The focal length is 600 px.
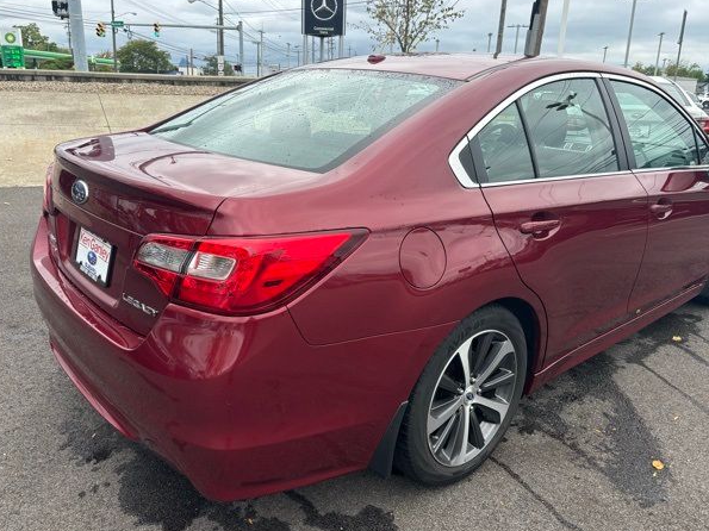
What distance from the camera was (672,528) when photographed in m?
2.22

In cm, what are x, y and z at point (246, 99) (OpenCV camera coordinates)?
(-52, -80, 287)

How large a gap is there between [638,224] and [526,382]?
3.14 ft

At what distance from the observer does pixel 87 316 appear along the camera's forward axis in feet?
6.71

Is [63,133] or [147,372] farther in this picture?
[63,133]

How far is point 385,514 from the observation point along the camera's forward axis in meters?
2.22

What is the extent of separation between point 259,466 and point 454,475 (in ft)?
2.98

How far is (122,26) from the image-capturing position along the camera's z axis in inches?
1662

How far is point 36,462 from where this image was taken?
242cm

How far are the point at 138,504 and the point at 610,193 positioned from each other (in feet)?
7.67

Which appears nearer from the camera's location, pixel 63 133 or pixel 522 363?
pixel 522 363

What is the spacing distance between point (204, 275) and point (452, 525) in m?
1.31

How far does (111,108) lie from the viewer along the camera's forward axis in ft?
40.7

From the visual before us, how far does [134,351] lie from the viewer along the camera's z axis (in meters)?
1.80

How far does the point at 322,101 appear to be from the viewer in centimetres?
251

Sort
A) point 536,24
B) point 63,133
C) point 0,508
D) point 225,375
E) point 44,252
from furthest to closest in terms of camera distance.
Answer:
point 536,24
point 63,133
point 44,252
point 0,508
point 225,375

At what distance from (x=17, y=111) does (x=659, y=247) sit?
11.8m

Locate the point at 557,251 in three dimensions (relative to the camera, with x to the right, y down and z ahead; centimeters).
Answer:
(81, -6, 242)

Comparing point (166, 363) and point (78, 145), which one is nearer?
point (166, 363)

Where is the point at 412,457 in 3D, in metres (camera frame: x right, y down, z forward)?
(0.21, 0.69, 2.17)

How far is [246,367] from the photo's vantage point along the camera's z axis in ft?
5.41

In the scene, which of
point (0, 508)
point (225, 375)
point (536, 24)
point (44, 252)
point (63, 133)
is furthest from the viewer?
point (536, 24)

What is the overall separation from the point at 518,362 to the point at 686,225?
157 centimetres
